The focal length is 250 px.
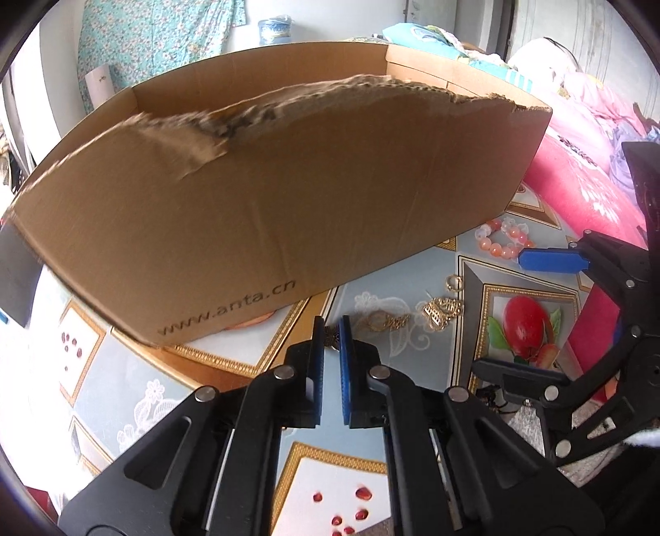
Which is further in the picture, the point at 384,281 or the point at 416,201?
the point at 384,281

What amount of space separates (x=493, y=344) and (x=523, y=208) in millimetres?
164

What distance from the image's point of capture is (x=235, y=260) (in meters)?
0.092

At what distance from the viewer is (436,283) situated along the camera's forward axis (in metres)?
0.151

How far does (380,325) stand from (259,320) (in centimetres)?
6.6

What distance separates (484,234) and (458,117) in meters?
0.118

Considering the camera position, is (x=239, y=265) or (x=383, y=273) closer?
(x=239, y=265)

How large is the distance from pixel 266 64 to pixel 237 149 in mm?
225

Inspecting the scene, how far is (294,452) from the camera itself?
92 mm

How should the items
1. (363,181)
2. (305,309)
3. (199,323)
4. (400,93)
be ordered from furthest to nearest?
(305,309)
(199,323)
(363,181)
(400,93)

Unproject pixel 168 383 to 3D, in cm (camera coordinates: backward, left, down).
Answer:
(-10.6, 9.0, 6.6)

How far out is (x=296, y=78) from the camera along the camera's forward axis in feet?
0.722

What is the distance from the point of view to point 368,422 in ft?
0.222

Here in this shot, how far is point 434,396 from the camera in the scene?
0.069 metres

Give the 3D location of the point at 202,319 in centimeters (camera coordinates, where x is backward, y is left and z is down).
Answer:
(-11.1, 6.4, 2.8)

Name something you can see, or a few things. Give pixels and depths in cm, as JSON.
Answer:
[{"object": "cardboard box", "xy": [289, 198], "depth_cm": 8.1}]

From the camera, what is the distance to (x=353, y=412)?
0.067 m

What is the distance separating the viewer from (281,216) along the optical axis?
3.39 inches
